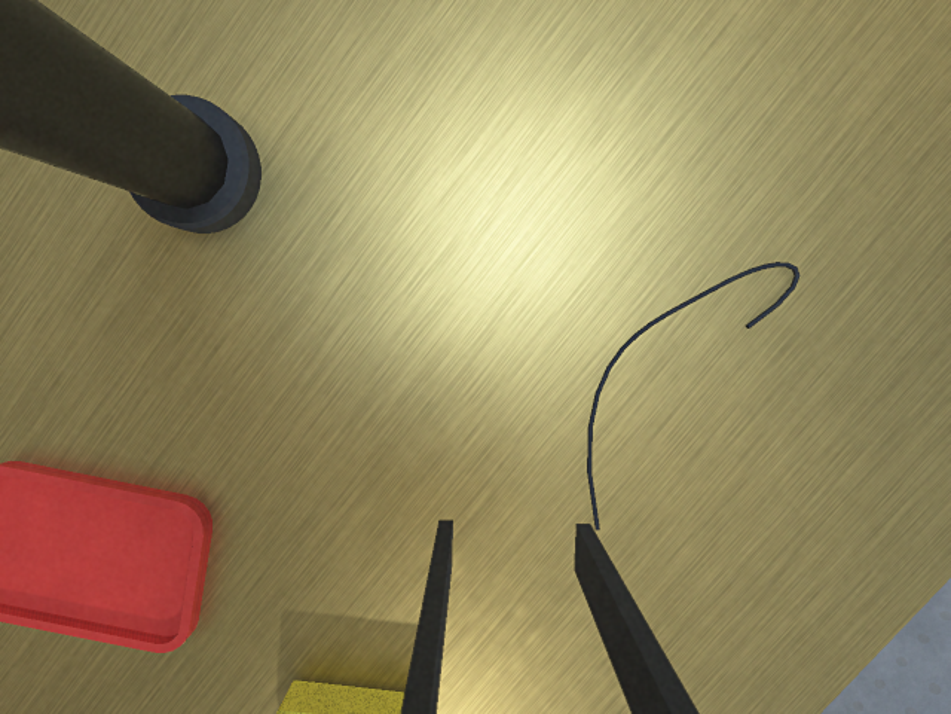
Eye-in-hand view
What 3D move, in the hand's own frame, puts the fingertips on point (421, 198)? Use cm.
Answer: 5.0 to the left, 14.5 up, 22.3 forward
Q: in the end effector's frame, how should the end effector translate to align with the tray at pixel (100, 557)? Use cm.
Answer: 30.7 to the left, 13.1 down
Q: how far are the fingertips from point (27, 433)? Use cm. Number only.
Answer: 42.7
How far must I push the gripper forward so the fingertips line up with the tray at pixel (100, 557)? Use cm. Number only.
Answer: 22.7
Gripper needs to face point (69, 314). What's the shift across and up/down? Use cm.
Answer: 31.9 to the left, 6.1 up
